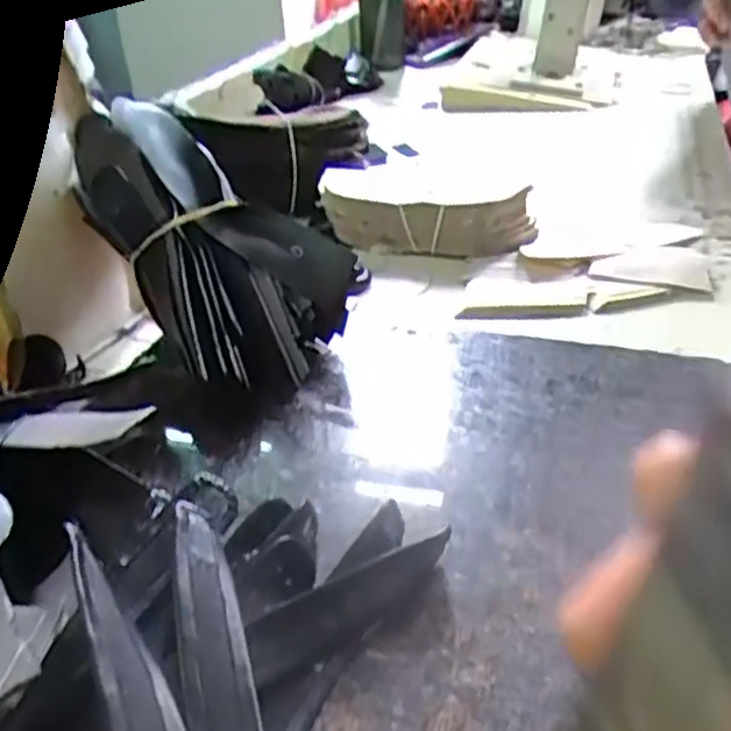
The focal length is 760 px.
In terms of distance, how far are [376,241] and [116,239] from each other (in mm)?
223

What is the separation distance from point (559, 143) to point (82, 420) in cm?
79.4

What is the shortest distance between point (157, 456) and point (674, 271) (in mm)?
367

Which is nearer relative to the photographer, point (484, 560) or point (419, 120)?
point (484, 560)

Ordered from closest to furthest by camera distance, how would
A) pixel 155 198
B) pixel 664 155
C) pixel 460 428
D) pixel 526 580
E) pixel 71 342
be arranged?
pixel 526 580
pixel 460 428
pixel 155 198
pixel 71 342
pixel 664 155

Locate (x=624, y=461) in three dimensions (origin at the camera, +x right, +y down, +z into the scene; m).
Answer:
(0.117, 0.044, 0.347)

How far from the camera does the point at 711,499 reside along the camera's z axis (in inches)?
4.33

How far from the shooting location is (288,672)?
0.846 ft

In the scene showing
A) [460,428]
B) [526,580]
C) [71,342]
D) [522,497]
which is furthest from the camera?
[71,342]

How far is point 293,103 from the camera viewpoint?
0.744 meters

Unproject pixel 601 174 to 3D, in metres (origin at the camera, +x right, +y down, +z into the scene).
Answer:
(0.301, -0.245, 0.977)

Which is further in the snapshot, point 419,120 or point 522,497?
point 419,120

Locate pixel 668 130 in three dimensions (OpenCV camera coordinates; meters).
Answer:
(0.356, -0.276, 0.899)

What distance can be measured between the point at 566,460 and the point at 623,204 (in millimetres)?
727

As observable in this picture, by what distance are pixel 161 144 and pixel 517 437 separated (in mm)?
264

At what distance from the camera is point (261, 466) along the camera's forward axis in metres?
0.361

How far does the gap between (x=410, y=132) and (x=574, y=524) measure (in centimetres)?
79.3

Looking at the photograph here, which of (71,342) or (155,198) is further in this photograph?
(71,342)

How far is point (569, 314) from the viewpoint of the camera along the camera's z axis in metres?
0.504

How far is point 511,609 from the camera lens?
0.287 m

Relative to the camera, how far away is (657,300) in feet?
1.676

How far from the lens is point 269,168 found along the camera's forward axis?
0.666 m

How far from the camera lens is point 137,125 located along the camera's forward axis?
17.60 inches
